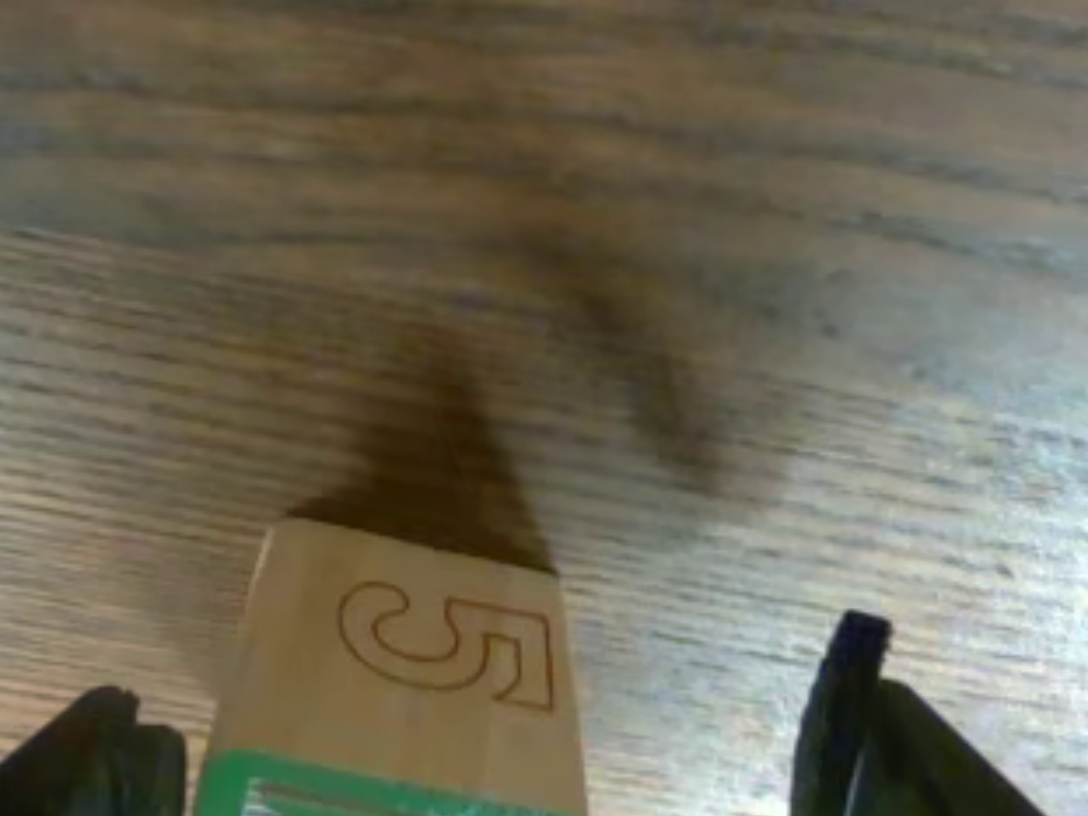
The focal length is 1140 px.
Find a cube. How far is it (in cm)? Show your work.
Pixel: (390, 810)
Edges: (211, 740), (585, 812)
Size in the image = sqrt((585 - 211)^2 + (812 - 740)^2) = 381 px
Physical size: about 3.0 cm
Distance from the camera = focal length * physical size / size in the image = 1140 * 3.0 / 381 = 9.0 cm
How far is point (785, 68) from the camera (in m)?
0.09
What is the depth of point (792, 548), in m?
0.11
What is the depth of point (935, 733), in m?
0.08
